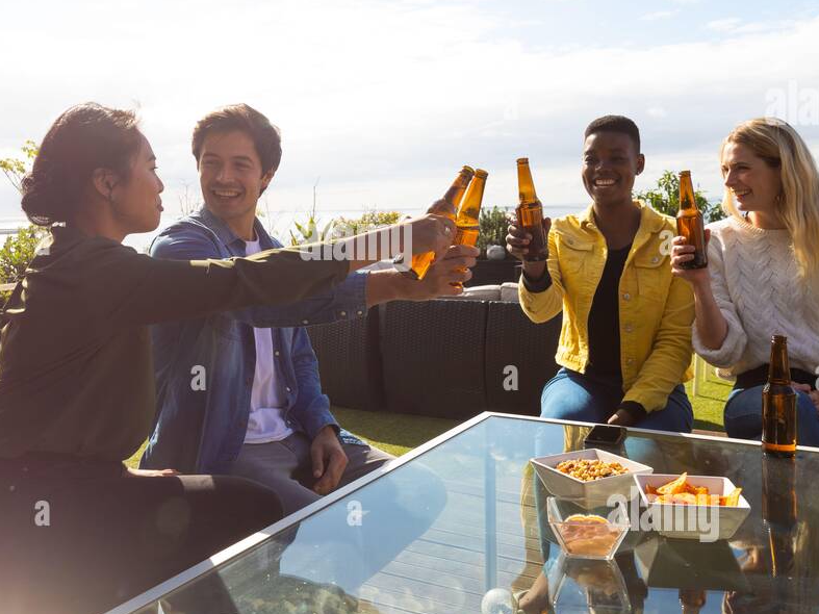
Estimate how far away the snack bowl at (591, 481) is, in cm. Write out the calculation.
Edges: (541, 486), (652, 468)
Real span ≈ 25.2 cm
Apparent span = √((652 - 541)² + (486 - 468)²) = 112 px
Focal length ≈ 860 px
Depth = focal length · real span / apparent span = 860 · 25.2 / 112 = 193.5 cm
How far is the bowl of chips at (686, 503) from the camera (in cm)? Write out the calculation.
Edges: (638, 505), (750, 510)
Real span ≈ 22.6 cm
Apparent span = √((750 - 638)² + (510 - 505)²) = 112 px
Depth = focal length · real span / apparent span = 860 · 22.6 / 112 = 173.5 cm
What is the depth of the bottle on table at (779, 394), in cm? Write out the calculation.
Edges: (779, 335), (779, 454)
Real span ≈ 31.5 cm
Apparent span = 454 - 335 = 119 px
Depth = focal length · real span / apparent span = 860 · 31.5 / 119 = 227.6 cm
